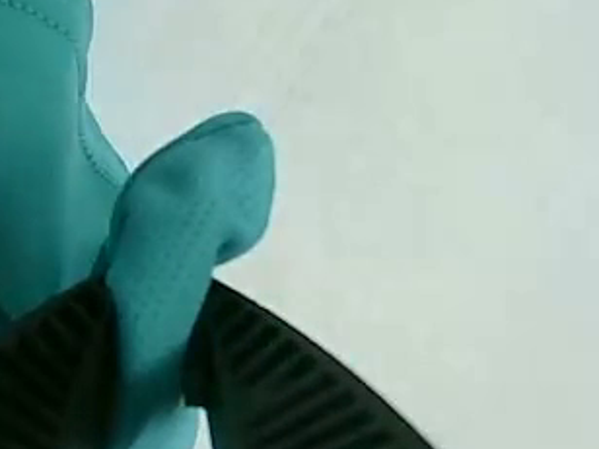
farthest of the surface at (401, 127) and the surface at (156, 16): surface at (401, 127)
the surface at (596, 296)–the surface at (156, 16) distance (cm): 18.5
farther item, the surface at (335, 39) vs the surface at (596, 296): surface at (596, 296)
Euclidean distance the surface at (333, 243) to the surface at (368, 135) (cm): 3.6
the surface at (333, 243) depth from viewpoint (cm): 28.1
depth at the surface at (368, 135) (cm): 28.0
